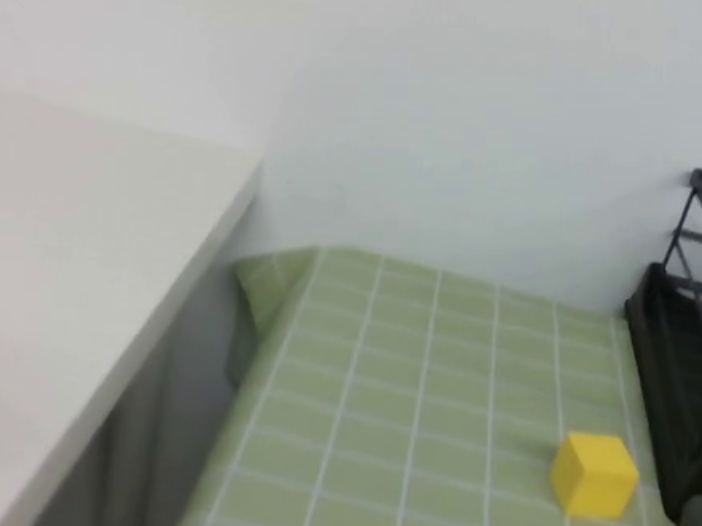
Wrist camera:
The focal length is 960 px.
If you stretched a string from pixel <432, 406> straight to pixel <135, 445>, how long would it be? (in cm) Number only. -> 39.7
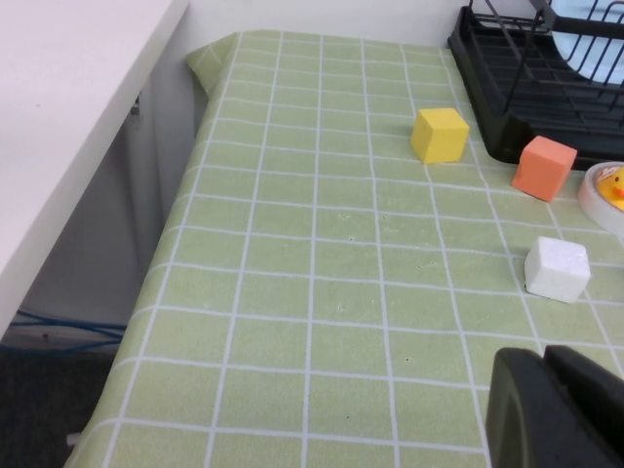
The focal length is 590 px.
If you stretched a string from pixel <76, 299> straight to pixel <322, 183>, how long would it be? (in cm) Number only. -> 82.1
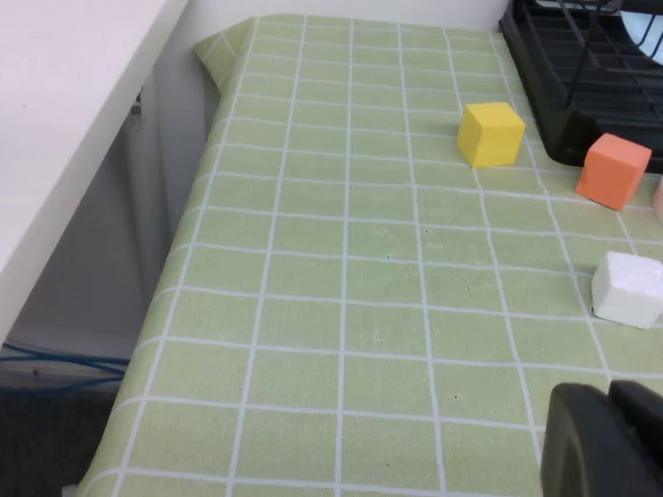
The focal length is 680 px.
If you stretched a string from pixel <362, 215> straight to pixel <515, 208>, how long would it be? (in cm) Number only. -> 11.7
